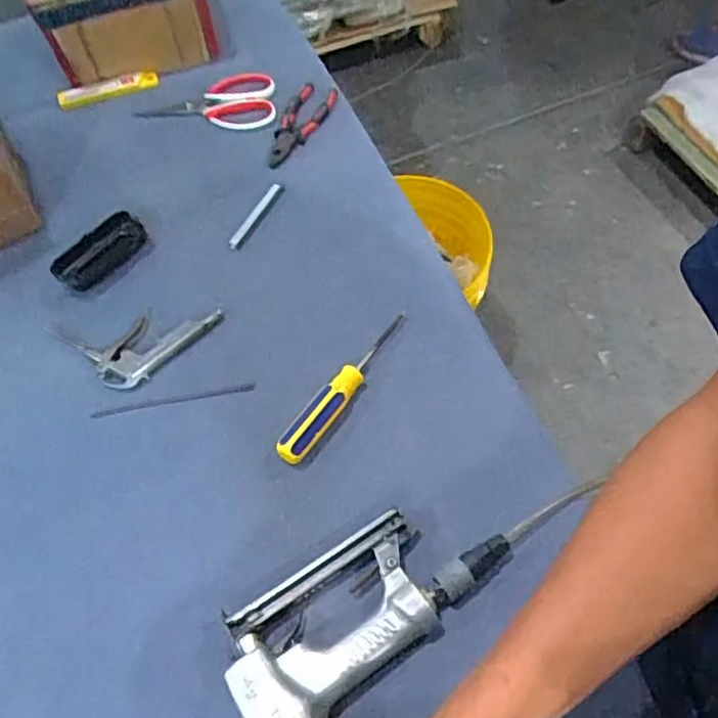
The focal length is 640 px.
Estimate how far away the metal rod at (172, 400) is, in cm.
65.9
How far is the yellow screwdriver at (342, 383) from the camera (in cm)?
64.7
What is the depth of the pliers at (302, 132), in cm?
84.0
